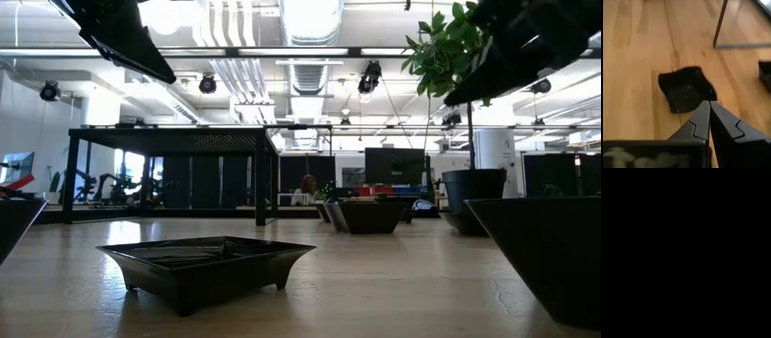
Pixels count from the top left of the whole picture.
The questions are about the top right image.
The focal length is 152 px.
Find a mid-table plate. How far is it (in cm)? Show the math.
Pixel: (685, 88)
Edge pixels: (665, 96), (706, 79)
Span in pixels = sqrt((706 - 665)^2 + (96 - 79)^2) = 44 px
Actual span: about 8.5 cm
Distance = focal length * actual span / span in pixels = 152 * 8.5 / 44 = 29.4 cm
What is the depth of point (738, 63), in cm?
37.2
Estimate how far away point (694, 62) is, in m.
0.352
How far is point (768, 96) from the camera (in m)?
0.321
